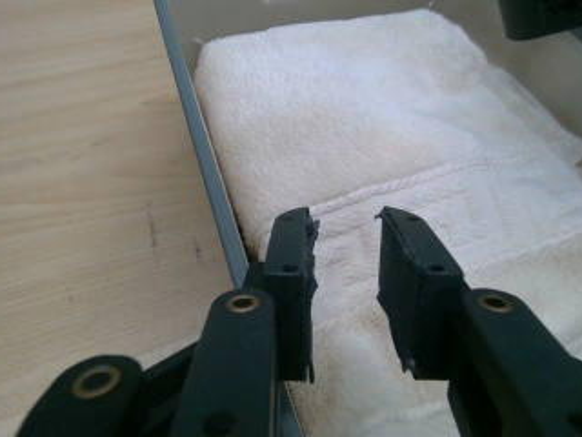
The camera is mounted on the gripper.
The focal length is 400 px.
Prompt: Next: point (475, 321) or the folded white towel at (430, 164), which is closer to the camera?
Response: point (475, 321)

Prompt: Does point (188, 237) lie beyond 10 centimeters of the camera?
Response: yes

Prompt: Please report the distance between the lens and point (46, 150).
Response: approximately 24.1 centimeters

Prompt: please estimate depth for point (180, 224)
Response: approximately 21.6 centimeters

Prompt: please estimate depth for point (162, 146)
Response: approximately 24.5 centimeters

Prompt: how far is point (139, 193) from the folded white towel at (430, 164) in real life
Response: approximately 15.7 centimeters

